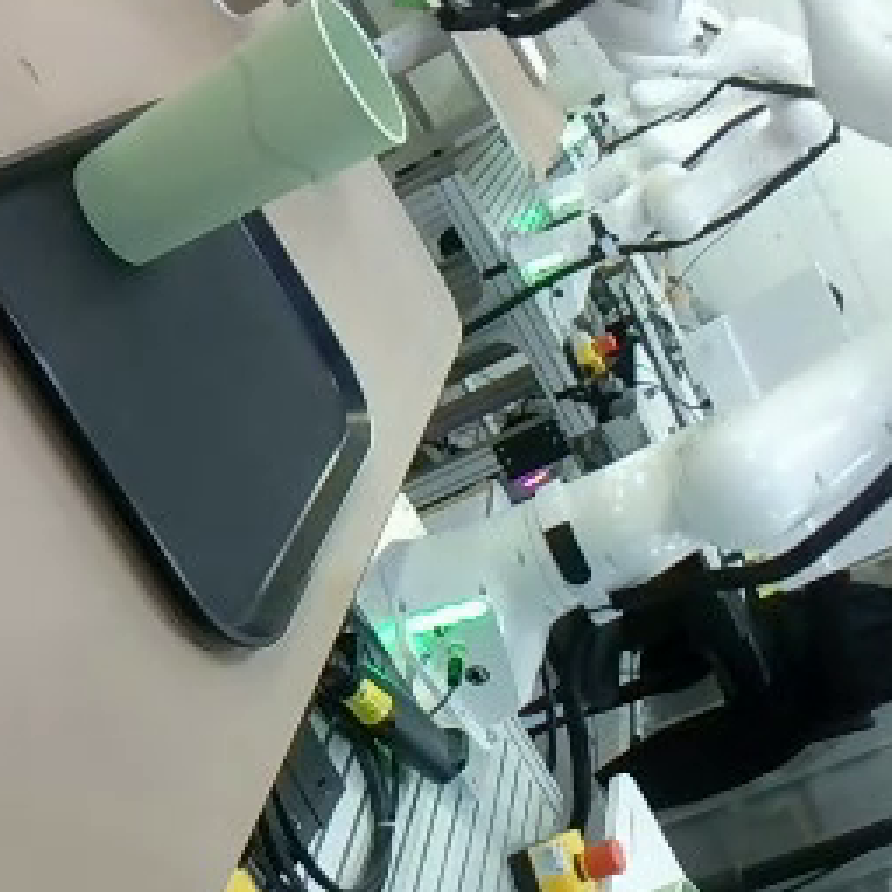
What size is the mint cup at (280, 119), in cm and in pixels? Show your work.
Real size ≈ 17.0 cm
Opposite edges: (103, 237), (377, 55)
Size in pixels = √((377 - 103)² + (237 - 55)²) = 329 px
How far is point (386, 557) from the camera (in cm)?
116.7
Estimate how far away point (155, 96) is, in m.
0.77
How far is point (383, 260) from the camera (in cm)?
106.2
